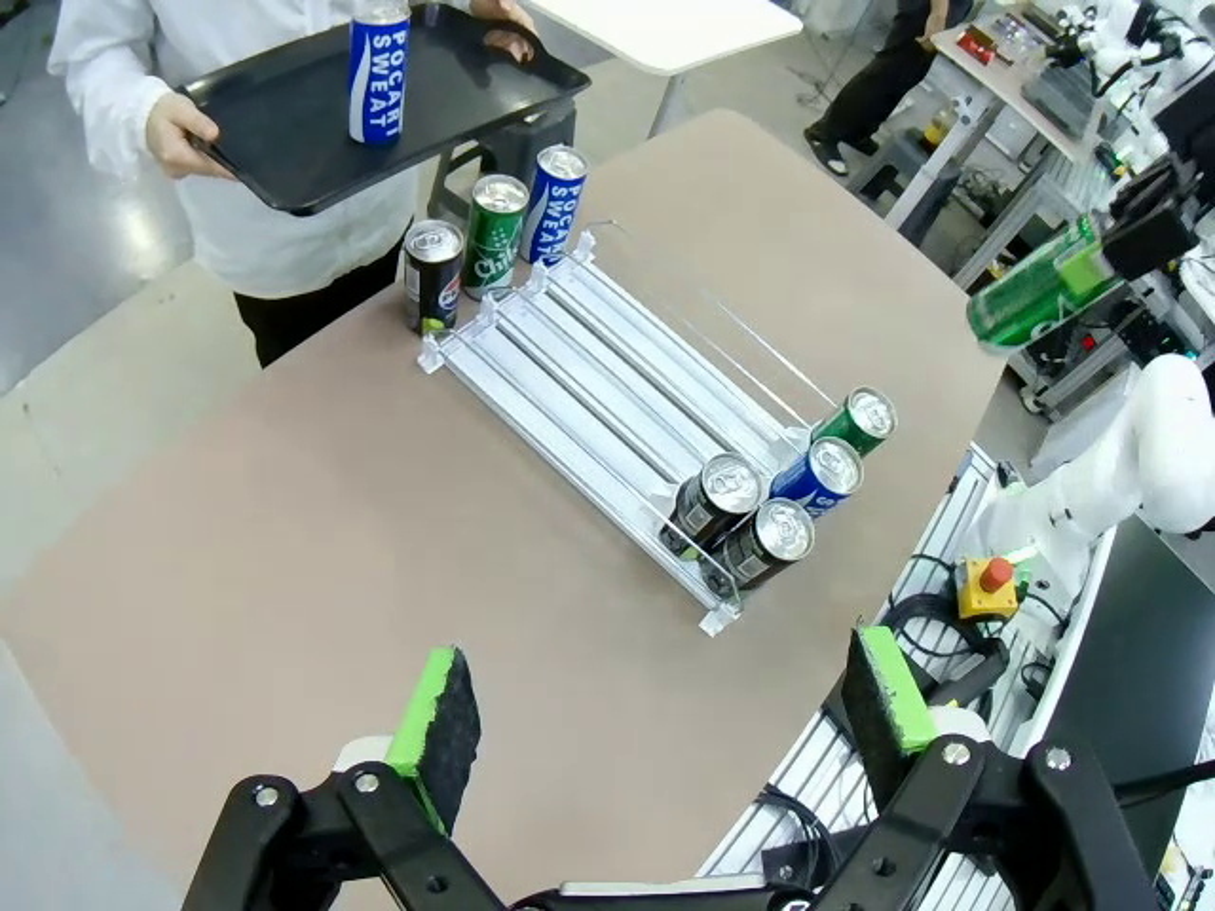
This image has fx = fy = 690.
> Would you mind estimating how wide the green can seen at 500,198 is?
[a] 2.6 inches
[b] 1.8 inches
b
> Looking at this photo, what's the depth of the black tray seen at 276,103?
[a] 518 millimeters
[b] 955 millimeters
a
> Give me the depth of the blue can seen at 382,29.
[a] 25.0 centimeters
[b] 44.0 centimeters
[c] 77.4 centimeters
b
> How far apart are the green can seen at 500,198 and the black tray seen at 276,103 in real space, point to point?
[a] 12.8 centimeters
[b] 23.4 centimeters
b
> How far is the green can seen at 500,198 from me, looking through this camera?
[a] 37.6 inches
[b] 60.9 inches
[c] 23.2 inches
c
